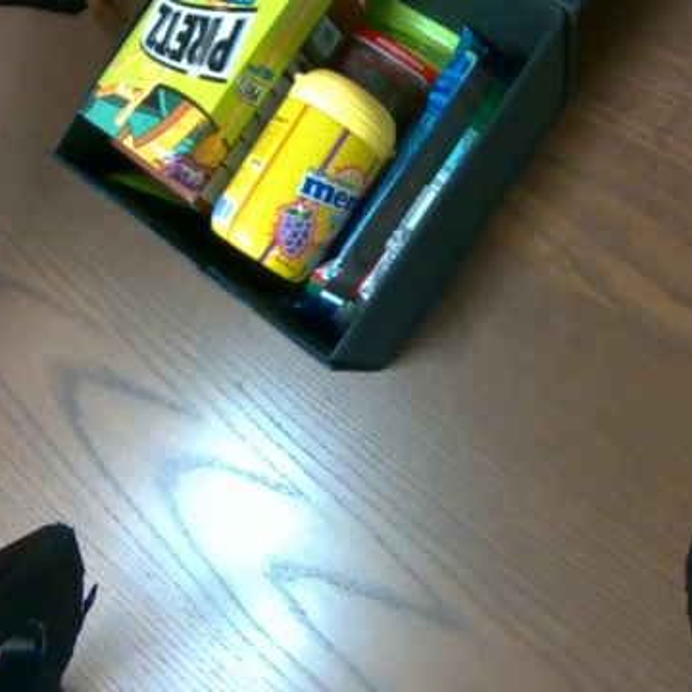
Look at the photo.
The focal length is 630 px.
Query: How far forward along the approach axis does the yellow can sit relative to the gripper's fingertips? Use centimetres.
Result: 22.1 centimeters
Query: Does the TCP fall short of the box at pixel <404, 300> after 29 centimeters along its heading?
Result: no
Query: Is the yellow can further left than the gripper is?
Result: yes
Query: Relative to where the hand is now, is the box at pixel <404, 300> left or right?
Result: right
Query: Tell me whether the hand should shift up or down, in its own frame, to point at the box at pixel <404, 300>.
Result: down
